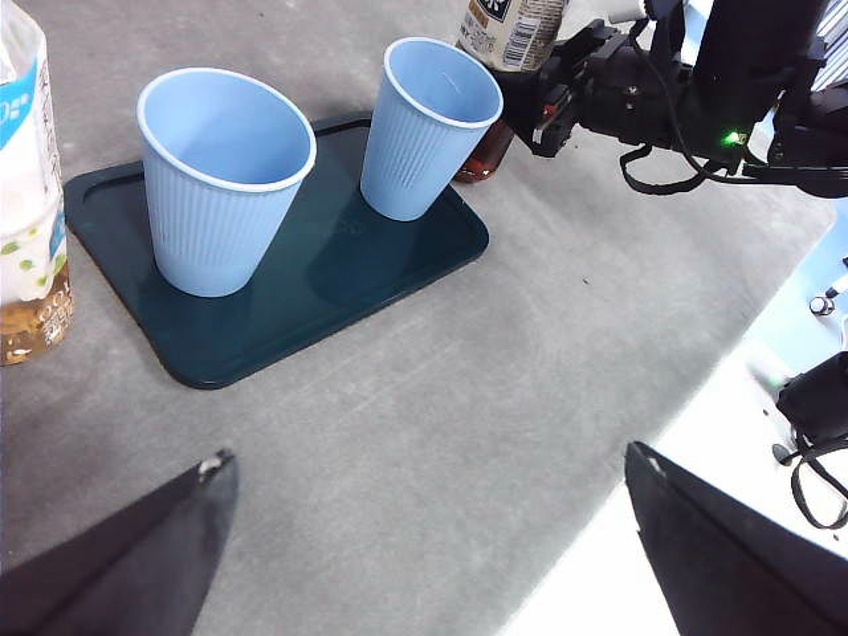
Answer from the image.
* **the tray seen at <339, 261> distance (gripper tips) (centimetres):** 31
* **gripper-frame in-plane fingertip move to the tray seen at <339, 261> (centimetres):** left: 7 and down: 4
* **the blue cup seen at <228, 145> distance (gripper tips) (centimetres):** 28
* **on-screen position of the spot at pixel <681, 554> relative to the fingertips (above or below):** below
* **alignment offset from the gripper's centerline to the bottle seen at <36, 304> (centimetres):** left: 18 and down: 2
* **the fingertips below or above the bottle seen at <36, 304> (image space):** below
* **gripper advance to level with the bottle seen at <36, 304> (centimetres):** 16
